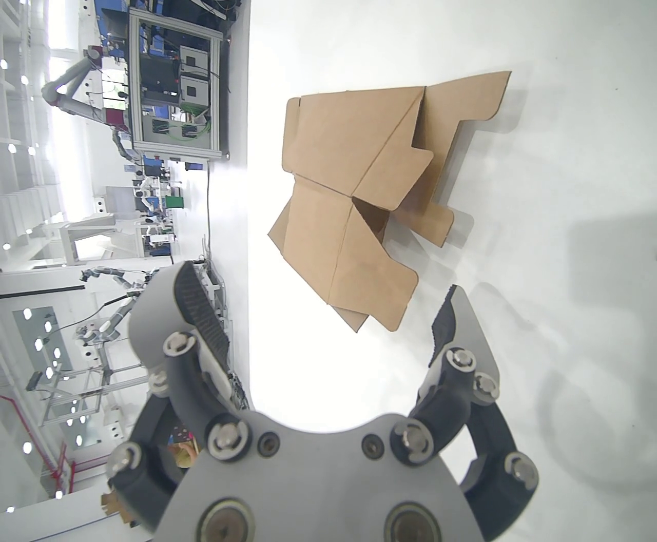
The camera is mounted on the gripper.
[request] What's the camera depth reading for the point at <340, 258>?
a: 0.65 m b: 0.17 m c: 0.33 m d: 1.28 m
[reply] b: 0.17 m
[request] Please estimate how far the point at <144, 165> lies from the point at <92, 503>.
a: 6.78 m b: 13.36 m
[reply] a: 6.78 m
[request] How far is the point at <192, 227> to the point at <463, 124>?
a: 4.17 m b: 5.89 m
[reply] b: 5.89 m
[request] Compute the norm of the vector from the point at <340, 258> to the point at <170, 59>.
a: 0.55 m b: 1.05 m c: 3.73 m d: 1.97 m
[reply] c: 3.73 m
[request] The point at <170, 59> and the point at <192, 227>: how much farther off is the second one?
a: 1.46 m b: 2.69 m
[reply] b: 2.69 m
[request] Can you see whether the point at <92, 503> or the point at <65, 207> is farther from the camera?
a: the point at <65, 207> b: the point at <92, 503>
[reply] a: the point at <65, 207>
[request] Say the depth of the point at <144, 165>.
a: 3.94 m b: 5.79 m
[reply] b: 5.79 m
[request] what is distance of the point at <463, 124> to the camera
a: 0.13 m b: 0.22 m
[reply] a: 0.13 m
